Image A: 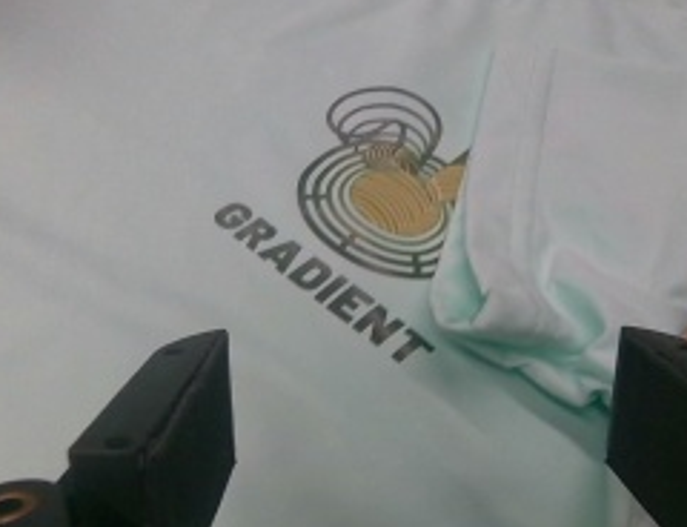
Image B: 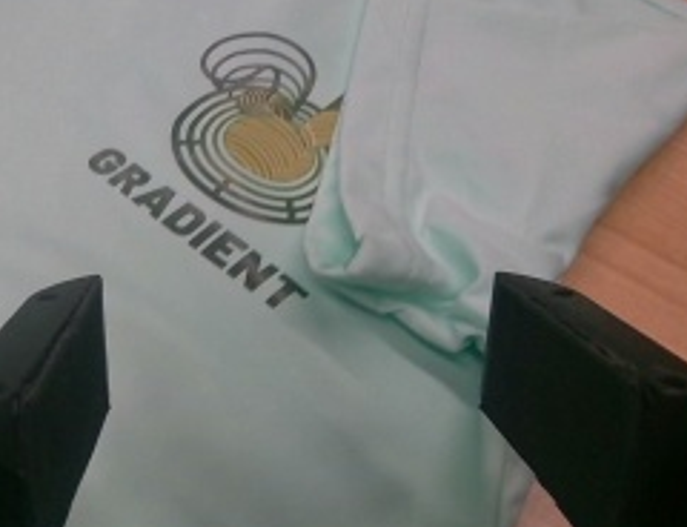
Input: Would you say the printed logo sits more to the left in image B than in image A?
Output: Yes
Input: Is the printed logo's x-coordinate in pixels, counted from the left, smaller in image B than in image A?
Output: Yes
